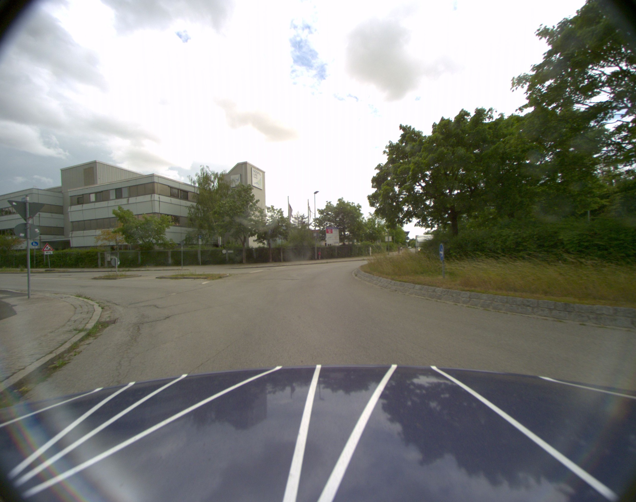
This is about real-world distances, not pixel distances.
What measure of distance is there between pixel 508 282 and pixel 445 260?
335 centimetres

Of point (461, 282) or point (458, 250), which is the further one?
point (458, 250)

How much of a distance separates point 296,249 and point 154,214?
21736mm

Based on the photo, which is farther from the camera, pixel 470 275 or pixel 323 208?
pixel 323 208

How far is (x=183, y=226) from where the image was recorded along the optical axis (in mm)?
36494

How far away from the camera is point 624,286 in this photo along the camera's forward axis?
4.13 m

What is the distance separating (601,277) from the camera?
481cm

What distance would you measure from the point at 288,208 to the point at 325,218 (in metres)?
6.55

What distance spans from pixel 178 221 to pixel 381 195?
39329 mm

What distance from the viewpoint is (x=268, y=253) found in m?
25.5

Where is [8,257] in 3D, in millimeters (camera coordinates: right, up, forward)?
(-40807, -512, 29350)

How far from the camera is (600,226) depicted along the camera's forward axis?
6191 mm

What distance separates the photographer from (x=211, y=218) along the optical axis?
106ft

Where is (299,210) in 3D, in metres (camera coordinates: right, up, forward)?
(-5.25, 11.37, 59.67)

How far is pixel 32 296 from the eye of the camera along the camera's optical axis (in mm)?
9562

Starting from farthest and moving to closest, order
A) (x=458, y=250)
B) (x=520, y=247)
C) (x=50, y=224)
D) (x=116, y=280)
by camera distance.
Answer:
(x=50, y=224) > (x=116, y=280) > (x=458, y=250) > (x=520, y=247)

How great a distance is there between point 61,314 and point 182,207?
35126 millimetres

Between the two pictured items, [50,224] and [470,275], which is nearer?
[470,275]

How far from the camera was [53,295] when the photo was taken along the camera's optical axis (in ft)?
32.0

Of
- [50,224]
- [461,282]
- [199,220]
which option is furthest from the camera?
[50,224]

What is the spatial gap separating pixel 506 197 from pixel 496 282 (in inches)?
282

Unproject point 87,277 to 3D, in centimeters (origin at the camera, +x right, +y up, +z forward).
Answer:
(-1749, -180, 1688)

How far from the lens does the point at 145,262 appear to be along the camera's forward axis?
2376 centimetres
